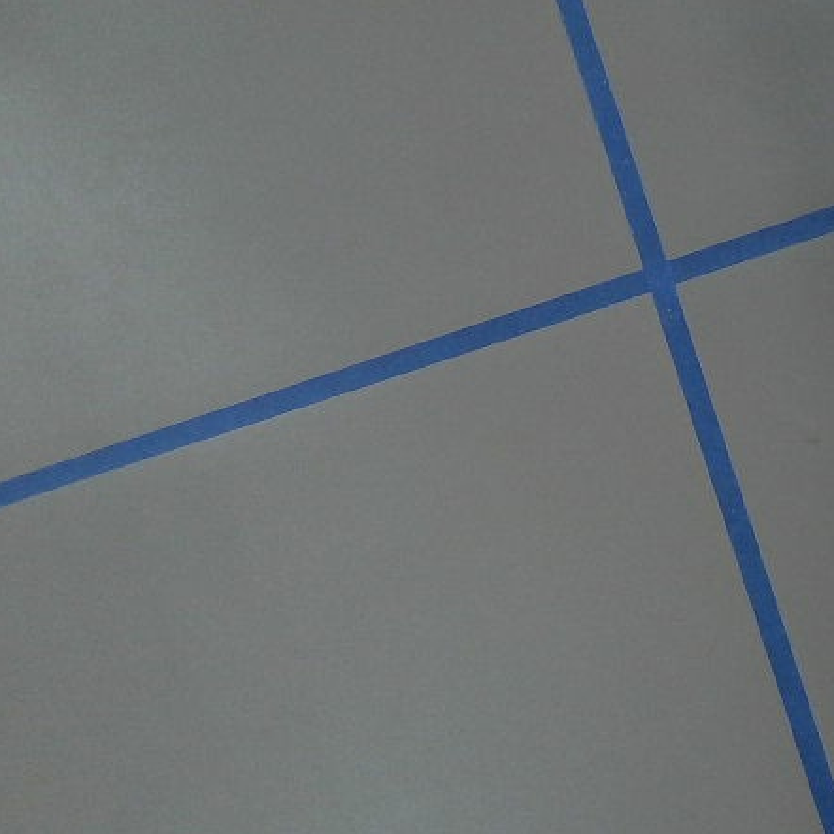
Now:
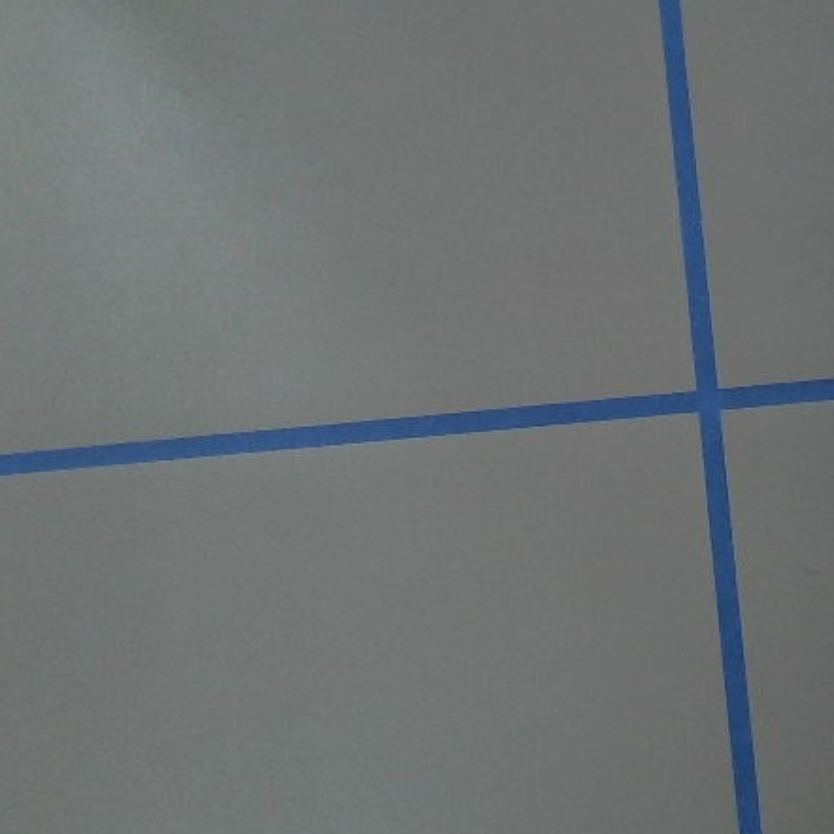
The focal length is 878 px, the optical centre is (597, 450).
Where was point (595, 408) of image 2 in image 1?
[535, 314]
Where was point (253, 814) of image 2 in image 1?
[275, 830]
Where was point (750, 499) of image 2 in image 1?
[728, 375]
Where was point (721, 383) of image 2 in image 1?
[669, 255]
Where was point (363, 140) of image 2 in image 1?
[205, 71]
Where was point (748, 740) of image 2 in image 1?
[781, 636]
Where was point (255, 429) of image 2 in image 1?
[170, 423]
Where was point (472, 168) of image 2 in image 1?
[335, 74]
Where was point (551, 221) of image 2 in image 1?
[438, 114]
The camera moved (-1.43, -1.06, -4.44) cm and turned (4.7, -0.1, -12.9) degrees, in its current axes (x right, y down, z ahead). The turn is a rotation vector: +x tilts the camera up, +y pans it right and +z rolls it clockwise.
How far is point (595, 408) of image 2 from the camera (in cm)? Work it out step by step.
Match in image 1: (535, 314)
Lens distortion: small
Corrected for the turn = (535, 314) rotated by (-4.7, 0.1, 12.9) degrees = (561, 376)
Disparity in x = 561 - 595 = -34 px
Pixels from centre = 561 - 597 = -36 px
Depth = (focal length × move right - pixels from centre × move ahead) / disparity = (878 × (-1.43) - (-36) × (-4.44)) / (-34) = (-1255.54 - 159.84) / (-34) = -1415.38 / (-34) = 41.6 cm
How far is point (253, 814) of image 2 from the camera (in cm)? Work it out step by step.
Match in image 1: (275, 830)
Lens distortion: small
Corrected for the turn = (275, 830) rotated by (-4.7, 0.1, 12.9) degrees = (177, 832)
Disparity in x = 177 - 253 = -76 px
Pixels from centre = 177 - 597 = -420 px
Depth = (focal length × move right - pixels from centre × move ahead) / disparity = (878 × (-1.43) - (-420) × (-4.44)) / (-76) = (-1255.54 - 1864.8) / (-76) = -3120.34 / (-76) = 41.1 cm
